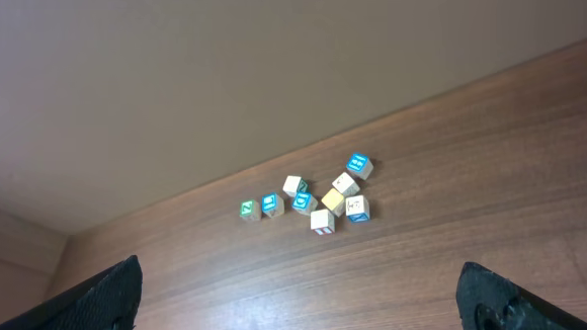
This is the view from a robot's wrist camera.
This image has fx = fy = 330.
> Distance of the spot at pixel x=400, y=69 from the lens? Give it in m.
0.542 metres
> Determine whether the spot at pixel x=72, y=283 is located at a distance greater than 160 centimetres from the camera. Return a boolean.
false
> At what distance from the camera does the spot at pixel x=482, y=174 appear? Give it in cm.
47.4 centimetres
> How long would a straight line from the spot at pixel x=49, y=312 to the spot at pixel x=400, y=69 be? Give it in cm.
56.1 centimetres
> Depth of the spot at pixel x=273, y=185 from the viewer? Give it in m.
0.669 metres
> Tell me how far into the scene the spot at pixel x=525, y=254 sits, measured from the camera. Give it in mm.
398 millimetres
